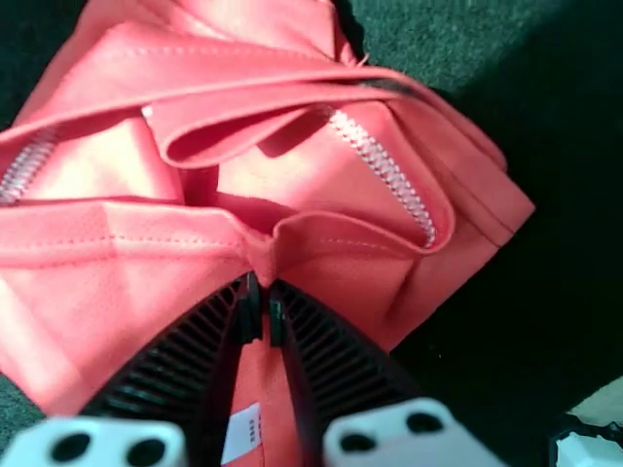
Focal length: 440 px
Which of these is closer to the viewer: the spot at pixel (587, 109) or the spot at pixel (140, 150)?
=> spot at pixel (140, 150)
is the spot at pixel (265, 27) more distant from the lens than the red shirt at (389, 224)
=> no
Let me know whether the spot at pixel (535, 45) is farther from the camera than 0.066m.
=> yes
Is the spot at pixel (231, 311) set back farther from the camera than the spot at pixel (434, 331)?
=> no
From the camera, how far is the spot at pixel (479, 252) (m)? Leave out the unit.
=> 0.150
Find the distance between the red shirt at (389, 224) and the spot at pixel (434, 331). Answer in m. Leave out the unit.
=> 0.062
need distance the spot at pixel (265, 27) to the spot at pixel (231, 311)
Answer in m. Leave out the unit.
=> 0.076
